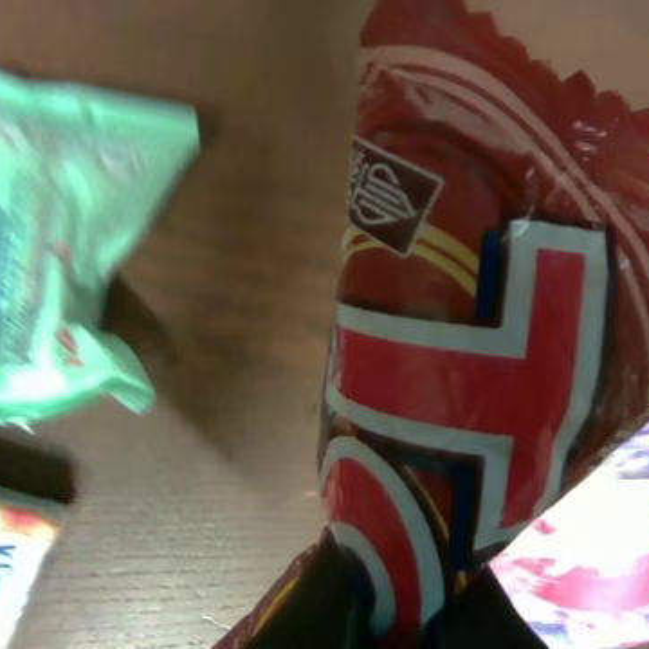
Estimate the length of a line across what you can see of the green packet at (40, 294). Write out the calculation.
Actual span ~ 11.9 cm
Opposite edges: (13, 425), (84, 86)
Span in the image = sqrt((84 - 13)**2 + (425 - 86)**2) = 346 px
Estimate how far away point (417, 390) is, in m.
0.06
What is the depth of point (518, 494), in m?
0.06
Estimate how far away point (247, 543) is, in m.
0.24
